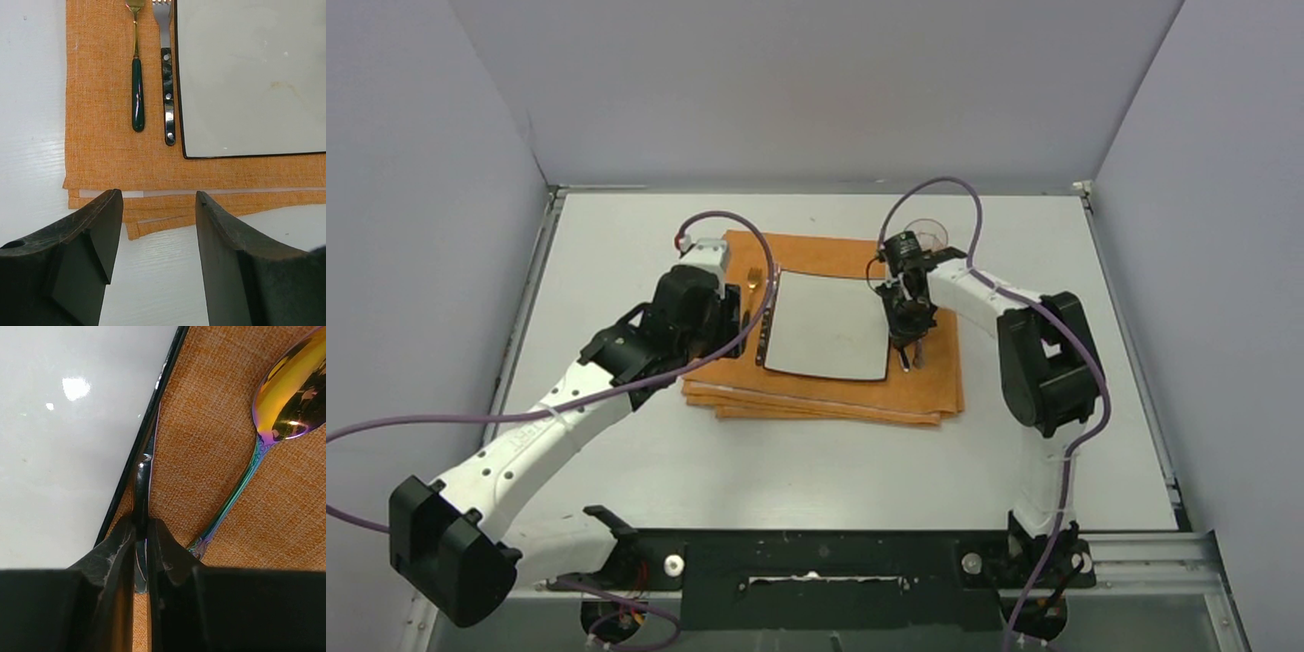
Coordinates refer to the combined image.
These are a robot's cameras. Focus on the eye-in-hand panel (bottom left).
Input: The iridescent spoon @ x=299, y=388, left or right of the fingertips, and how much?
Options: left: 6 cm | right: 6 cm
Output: right: 6 cm
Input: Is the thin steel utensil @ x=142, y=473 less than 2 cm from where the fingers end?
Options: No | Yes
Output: No
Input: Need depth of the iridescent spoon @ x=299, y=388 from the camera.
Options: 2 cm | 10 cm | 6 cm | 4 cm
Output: 10 cm
